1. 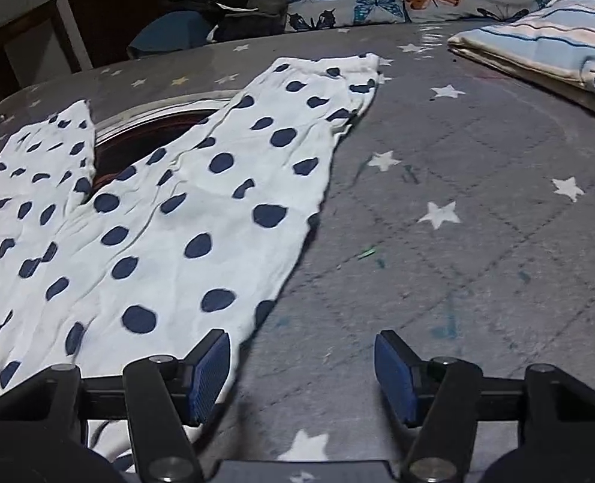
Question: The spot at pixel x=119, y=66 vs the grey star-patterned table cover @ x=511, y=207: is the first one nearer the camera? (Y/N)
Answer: N

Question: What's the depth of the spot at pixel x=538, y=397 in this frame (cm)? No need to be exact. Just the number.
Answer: 7

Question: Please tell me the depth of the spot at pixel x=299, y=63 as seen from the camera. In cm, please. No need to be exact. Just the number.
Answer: 44

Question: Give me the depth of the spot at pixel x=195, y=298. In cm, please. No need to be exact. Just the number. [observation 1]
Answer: 23

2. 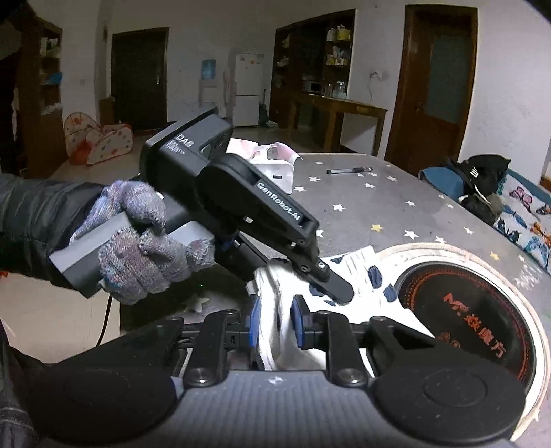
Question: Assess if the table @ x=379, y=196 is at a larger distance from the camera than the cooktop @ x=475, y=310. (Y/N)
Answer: Y

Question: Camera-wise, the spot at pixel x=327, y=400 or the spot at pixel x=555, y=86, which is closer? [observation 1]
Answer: spot at pixel x=327, y=400

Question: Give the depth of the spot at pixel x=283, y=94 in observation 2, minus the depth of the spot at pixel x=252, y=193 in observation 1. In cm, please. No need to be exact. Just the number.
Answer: 374

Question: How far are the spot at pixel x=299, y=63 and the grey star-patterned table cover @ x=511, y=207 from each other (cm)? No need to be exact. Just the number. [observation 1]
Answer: 28

